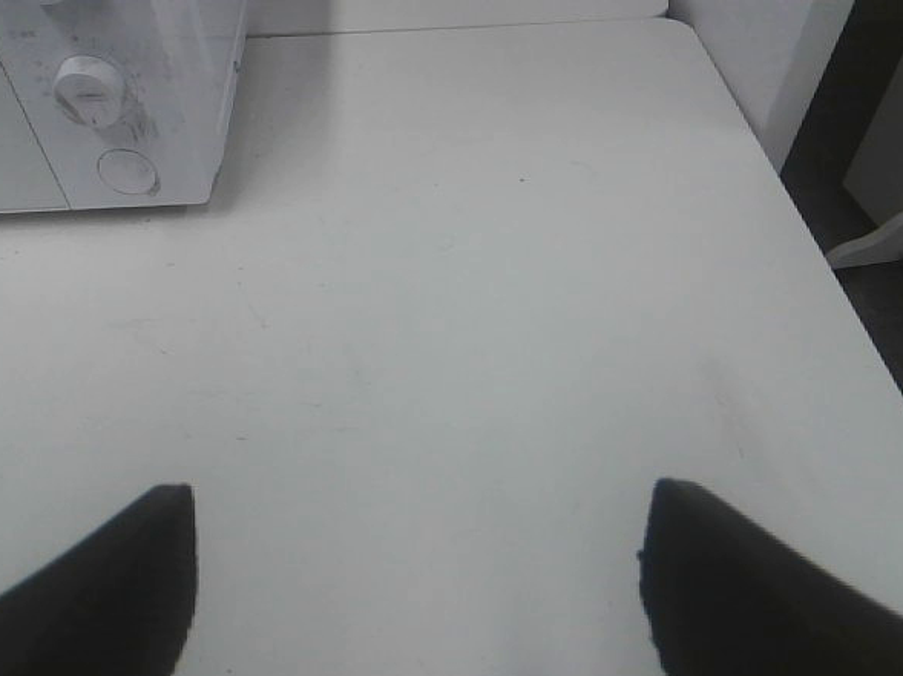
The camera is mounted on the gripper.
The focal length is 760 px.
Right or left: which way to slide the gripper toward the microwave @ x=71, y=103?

left

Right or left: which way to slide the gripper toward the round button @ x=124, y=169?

left

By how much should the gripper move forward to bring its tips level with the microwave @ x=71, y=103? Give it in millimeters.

355 millimeters

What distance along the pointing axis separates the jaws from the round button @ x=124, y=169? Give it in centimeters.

39.8 centimeters

